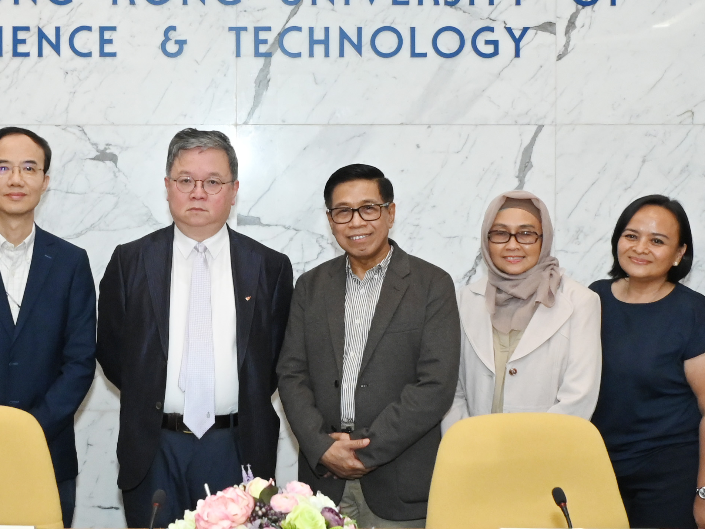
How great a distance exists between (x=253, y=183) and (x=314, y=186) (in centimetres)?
25

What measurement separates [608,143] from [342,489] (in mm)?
2100

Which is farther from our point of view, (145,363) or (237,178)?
(237,178)

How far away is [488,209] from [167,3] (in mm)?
1768

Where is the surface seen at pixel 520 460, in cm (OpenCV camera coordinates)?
(41, 48, 303)

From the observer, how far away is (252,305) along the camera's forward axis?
379 centimetres

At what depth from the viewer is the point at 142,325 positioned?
374cm

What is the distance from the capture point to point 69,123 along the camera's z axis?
193 inches

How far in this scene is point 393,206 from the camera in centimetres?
408

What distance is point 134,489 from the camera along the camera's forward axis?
3754 millimetres

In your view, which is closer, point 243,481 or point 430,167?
point 243,481

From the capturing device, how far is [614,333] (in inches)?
147

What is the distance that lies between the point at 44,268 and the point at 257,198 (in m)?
1.33

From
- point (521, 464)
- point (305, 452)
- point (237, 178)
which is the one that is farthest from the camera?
point (237, 178)

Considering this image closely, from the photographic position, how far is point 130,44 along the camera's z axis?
4.92 m

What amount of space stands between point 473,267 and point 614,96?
2.94ft

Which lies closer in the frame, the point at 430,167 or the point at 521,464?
the point at 521,464

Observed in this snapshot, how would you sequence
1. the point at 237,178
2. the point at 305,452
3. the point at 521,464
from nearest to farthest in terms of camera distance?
the point at 521,464 → the point at 305,452 → the point at 237,178

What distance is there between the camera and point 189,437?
147 inches

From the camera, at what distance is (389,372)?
3.66m

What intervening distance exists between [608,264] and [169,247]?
2.06m

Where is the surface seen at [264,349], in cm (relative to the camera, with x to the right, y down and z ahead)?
(-27, 26, 379)

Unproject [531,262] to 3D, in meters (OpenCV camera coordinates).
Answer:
(0.54, -0.01, 3.79)
